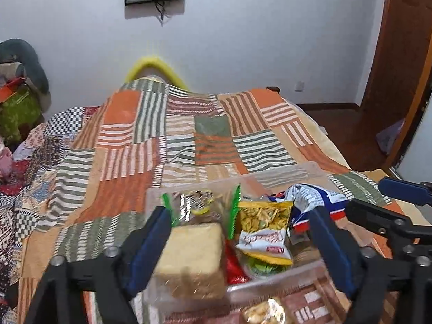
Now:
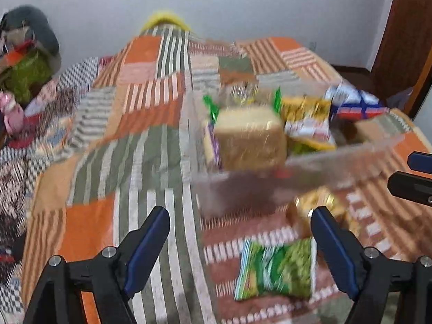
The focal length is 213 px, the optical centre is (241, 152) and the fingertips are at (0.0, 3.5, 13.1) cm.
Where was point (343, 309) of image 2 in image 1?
out of view
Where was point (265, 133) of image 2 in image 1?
[197, 280]
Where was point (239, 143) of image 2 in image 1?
[177, 283]
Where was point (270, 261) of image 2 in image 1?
out of view
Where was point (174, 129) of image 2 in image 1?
[142, 217]
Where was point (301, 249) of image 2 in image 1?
out of view
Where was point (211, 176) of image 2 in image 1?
[160, 298]
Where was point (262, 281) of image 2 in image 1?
out of view
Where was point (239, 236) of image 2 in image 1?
out of view
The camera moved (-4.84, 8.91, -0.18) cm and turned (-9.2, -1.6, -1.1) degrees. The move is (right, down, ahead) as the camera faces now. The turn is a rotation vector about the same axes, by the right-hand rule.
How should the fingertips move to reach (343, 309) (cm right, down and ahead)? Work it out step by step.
Same point in image 1: out of view, so can't triangulate
Depth by eye ≈ 13.8 cm
Right of the camera ≈ 9.4 cm
Down from the camera ≈ 14.4 cm
From the fingertips = (right, down, depth) - fingertips = (9.4, 14.4, 13.8) - (0.0, 3.5, 13.1) = (9.4, 10.9, 0.7) cm
Would the fingertips close on that exact spot? no
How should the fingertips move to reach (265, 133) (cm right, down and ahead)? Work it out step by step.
Same point in image 1: (197, 280)
Lens distortion: too large to triangulate
Depth by eye ≈ 16.1 cm
Right of the camera = (x - centre x) · depth / focal length = (265 - 241) · 16.1 / 213 = 1.8 cm
Down from the camera = (y - centre y) · depth / focal length = (133 - 152) · 16.1 / 213 = -1.4 cm
From the fingertips = (right, down, depth) - fingertips = (1.8, -1.4, 16.1) - (0.0, 3.5, 13.1) = (1.8, -4.9, 3.0) cm
Would the fingertips close on that exact spot? no
